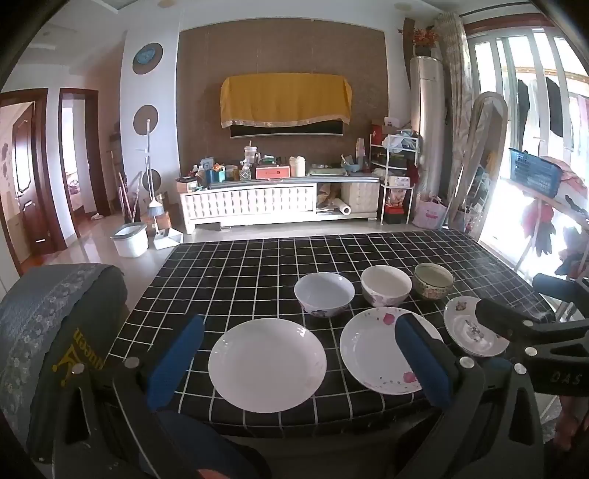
More than 3.3 ft between the camera and the surface at [217, 262]? Write 1 for yes and 0 for no. 0
Along the viewing direction, how far away is the surface at [411, 229] (feet)? 6.3 ft
Can you tell me whether the surface at [115, 178] or the surface at [172, 178] is closer to the camera? the surface at [172, 178]
At what distance from the camera does the surface at [357, 224] appear (feet)? 6.6 ft
